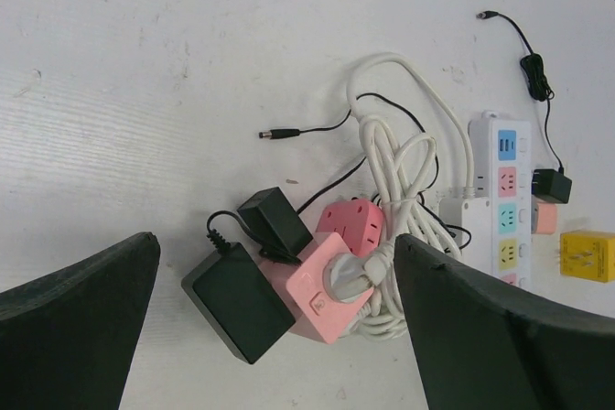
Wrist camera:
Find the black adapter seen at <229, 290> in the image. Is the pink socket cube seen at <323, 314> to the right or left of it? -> right
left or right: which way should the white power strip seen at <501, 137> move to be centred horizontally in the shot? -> left
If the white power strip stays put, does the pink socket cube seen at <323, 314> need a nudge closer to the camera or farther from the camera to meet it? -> farther
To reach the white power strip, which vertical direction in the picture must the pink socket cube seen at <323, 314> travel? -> up
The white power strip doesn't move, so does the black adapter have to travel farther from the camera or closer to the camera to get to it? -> farther
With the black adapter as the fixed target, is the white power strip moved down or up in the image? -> down
